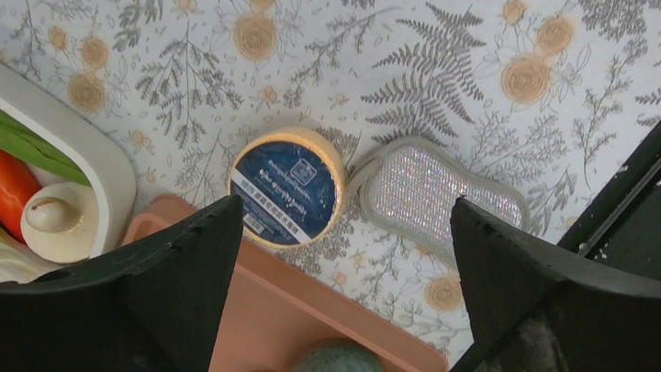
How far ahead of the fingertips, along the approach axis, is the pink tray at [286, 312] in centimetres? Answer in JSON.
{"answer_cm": 5.2}
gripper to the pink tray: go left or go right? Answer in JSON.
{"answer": "left"}
